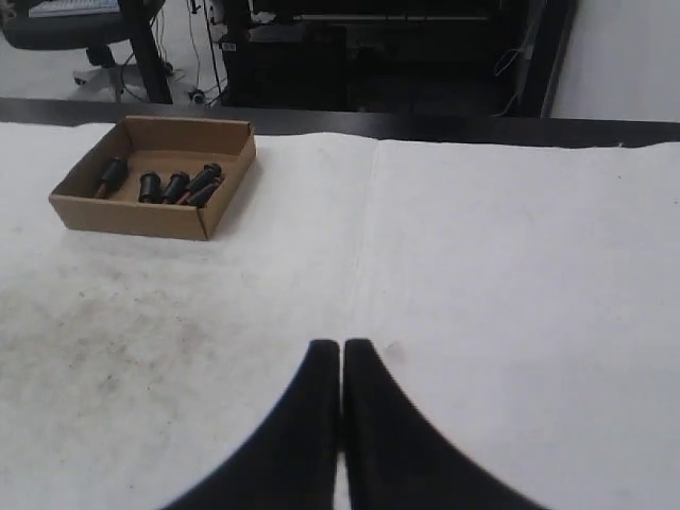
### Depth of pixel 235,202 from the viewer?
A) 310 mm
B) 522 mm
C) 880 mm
B

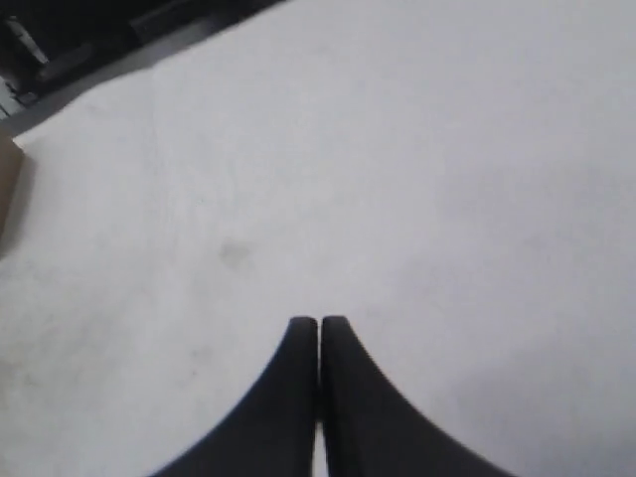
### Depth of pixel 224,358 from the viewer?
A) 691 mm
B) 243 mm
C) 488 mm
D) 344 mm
B

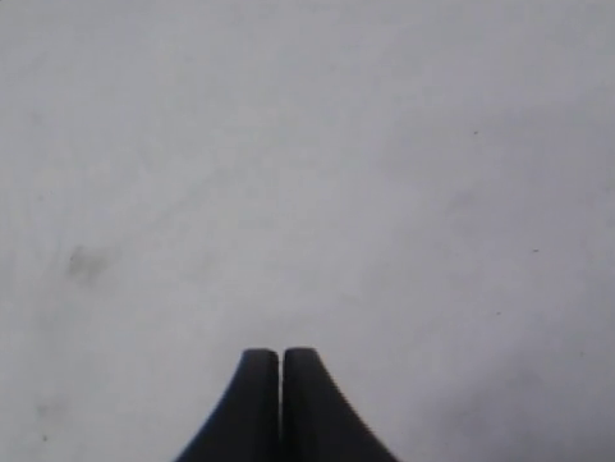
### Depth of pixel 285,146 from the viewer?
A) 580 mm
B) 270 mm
B

